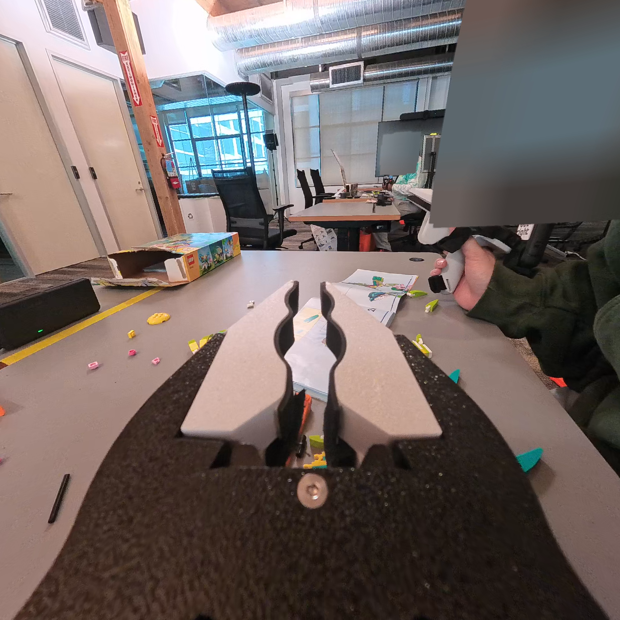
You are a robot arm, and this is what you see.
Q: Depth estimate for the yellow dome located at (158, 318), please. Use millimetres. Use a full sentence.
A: The yellow dome located at (158, 318) appears at a camera distance of 398 mm.
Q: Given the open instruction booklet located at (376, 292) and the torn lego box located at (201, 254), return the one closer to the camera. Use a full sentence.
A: From the camera's viewpoint, the closer of the open instruction booklet located at (376, 292) and the torn lego box located at (201, 254) is the open instruction booklet.
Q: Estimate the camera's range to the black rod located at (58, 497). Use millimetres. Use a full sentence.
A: Relative to the camera, the black rod located at (58, 497) sits at a depth of 169 mm.
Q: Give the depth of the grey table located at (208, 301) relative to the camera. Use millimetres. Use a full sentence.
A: The z-distance from the camera to the grey table located at (208, 301) is 461 mm.
